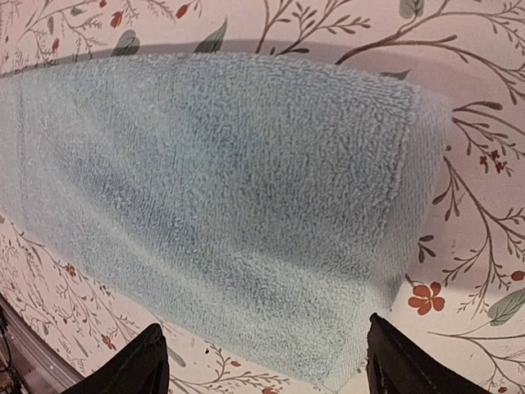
<question>how far ahead of the gripper tips is the towel at <247, 193> along its axis
A. 1 in
B. 2 in</question>
<answer>B. 2 in</answer>
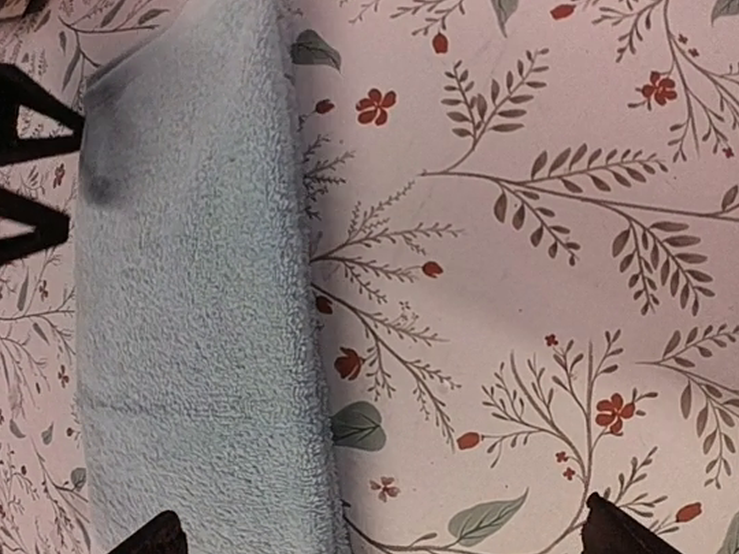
<question>how far ahead of the gripper tips is the blue towel at <203, 386> along its axis
A. 2 in
B. 4 in</question>
<answer>B. 4 in</answer>
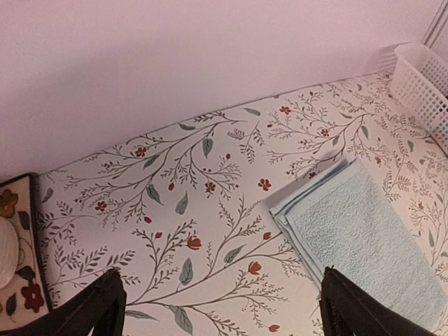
<question>how far ahead of the gripper tips is the towel at <338, 220> along its axis
A. 6 in
B. 4 in</question>
<answer>A. 6 in</answer>
